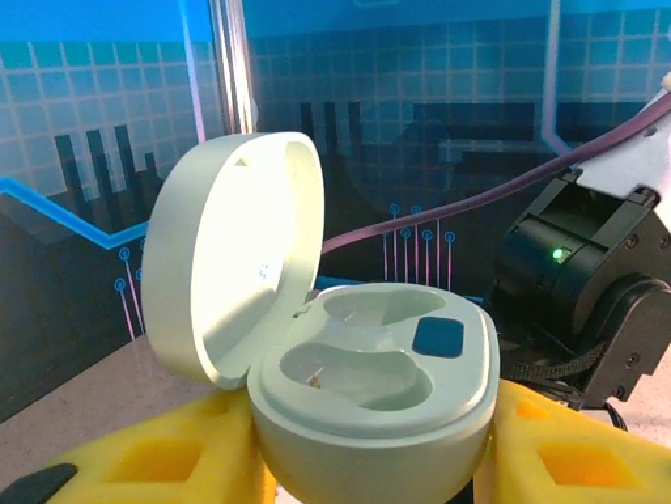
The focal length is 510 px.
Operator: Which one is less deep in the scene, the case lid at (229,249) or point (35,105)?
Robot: the case lid at (229,249)
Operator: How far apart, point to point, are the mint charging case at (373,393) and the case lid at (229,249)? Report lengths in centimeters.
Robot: 3.6 centimeters
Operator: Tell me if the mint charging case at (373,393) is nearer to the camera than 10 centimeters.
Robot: yep
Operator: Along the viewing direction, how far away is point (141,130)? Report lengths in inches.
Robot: 28.4 inches
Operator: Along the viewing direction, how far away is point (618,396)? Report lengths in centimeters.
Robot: 21.7 centimeters
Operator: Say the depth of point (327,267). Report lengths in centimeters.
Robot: 92.4 centimeters
